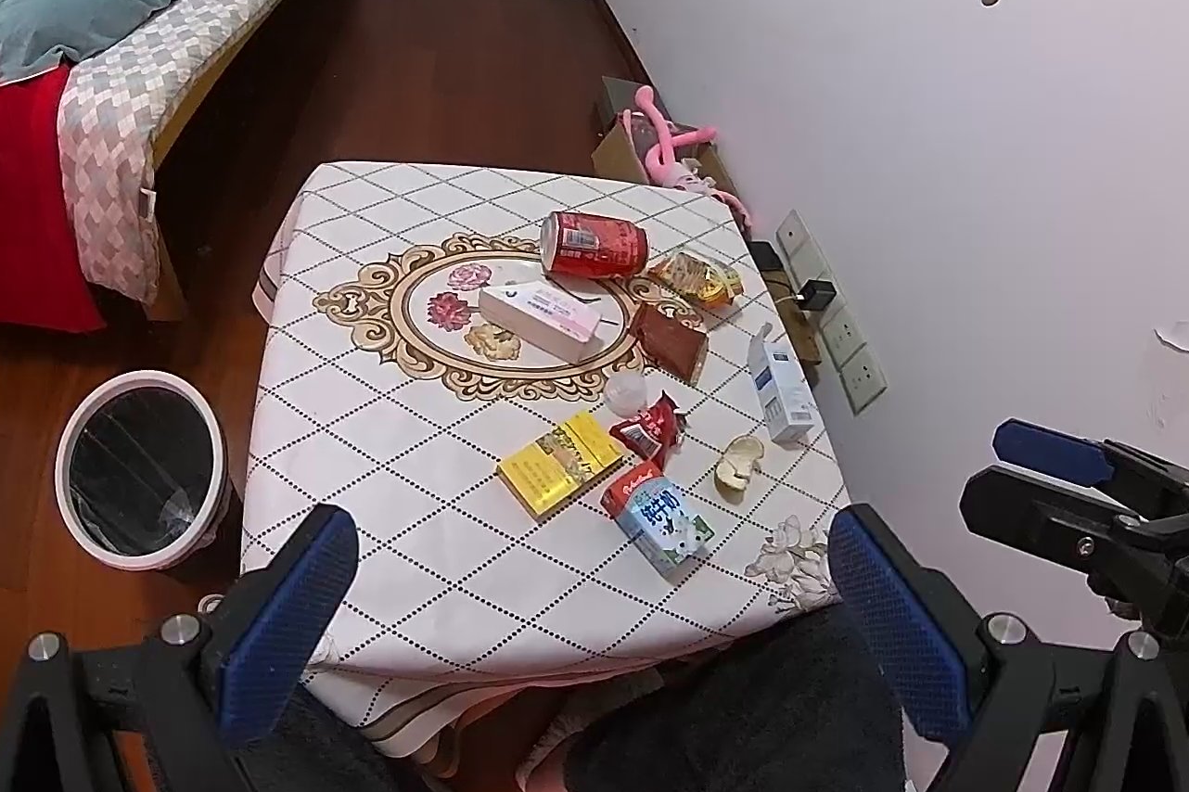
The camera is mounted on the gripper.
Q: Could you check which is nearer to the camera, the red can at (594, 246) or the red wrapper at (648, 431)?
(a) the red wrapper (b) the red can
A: (a) the red wrapper
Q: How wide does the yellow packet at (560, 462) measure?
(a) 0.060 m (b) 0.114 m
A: (a) 0.060 m
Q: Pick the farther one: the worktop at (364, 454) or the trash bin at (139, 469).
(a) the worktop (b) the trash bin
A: (b) the trash bin
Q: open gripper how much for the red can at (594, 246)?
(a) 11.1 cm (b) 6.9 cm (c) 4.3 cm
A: (b) 6.9 cm
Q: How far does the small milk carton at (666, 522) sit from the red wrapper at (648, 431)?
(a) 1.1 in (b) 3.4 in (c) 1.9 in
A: (b) 3.4 in
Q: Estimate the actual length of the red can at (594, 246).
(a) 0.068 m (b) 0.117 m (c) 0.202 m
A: (b) 0.117 m
